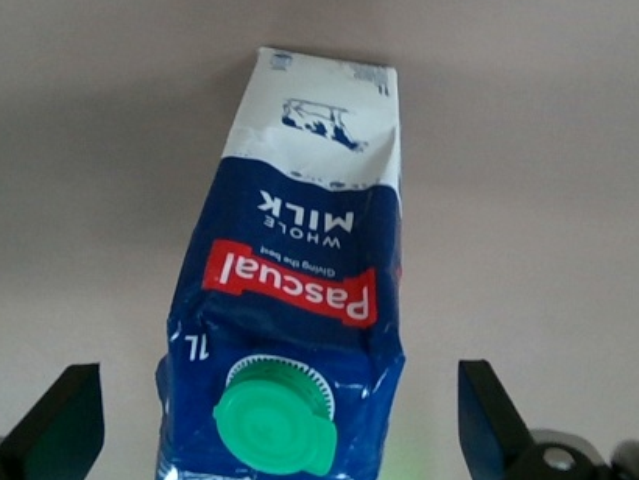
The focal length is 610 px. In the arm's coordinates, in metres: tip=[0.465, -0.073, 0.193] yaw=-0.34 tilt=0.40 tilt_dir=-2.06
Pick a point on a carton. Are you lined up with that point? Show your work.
Carton: pixel (293, 275)
Going straight down, the gripper lands at: (281, 365)
Error right in the picture ≈ 0.001 m
Error up in the picture ≈ 0.003 m
Picture right, in the arm's axes = (cos(yaw), sin(yaw)) = (cos(-0.34), sin(-0.34)) = (0.943, -0.333)
Picture up, in the arm's axes = (-sin(yaw), cos(yaw)) = (0.333, 0.943)
Move = error right × picture right + error up × picture up = 0.001 × (0.943, -0.333) + 0.003 × (0.333, 0.943) = (0.002, 0.002) m
Goal = tip + move = (0.465, -0.073) + (0.002, 0.002) = (0.467, -0.071) m
Distance to move = √(0.002² + 0.002²) = 0.003 m
Lined up (within 0.02 m)? 0.003 < 0.02, so yes
